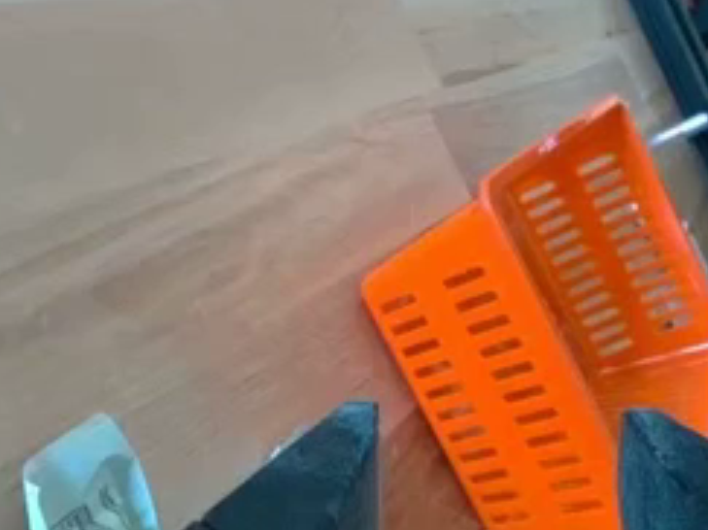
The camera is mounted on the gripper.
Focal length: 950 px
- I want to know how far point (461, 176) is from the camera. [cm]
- 36 cm or so.
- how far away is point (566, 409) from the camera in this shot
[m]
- Somewhere near 0.24 m.
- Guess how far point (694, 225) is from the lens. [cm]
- Close to 61 cm.
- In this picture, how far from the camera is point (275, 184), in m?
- The camera is 0.27 m from point (275, 184).
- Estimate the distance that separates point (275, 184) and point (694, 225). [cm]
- Roughly 42 cm in a straight line.
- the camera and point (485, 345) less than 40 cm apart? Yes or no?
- yes
